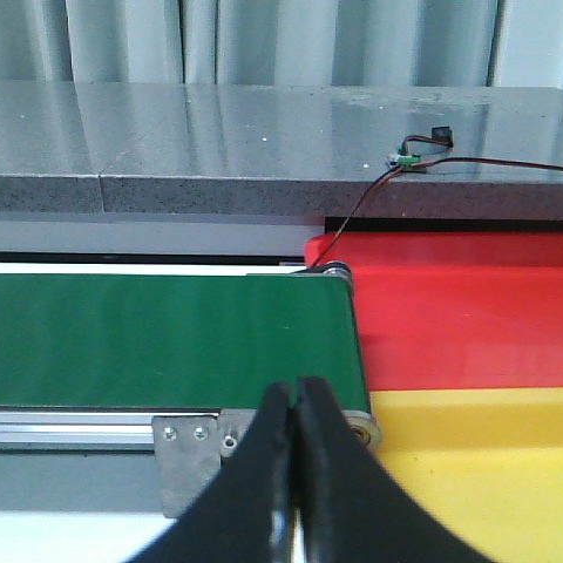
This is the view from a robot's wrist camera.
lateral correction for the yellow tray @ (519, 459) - right
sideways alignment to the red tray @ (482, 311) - right by 0.165 m
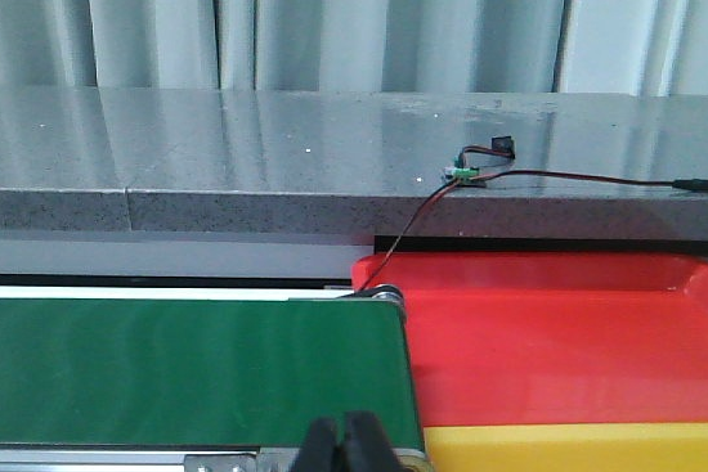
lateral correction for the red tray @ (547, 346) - right
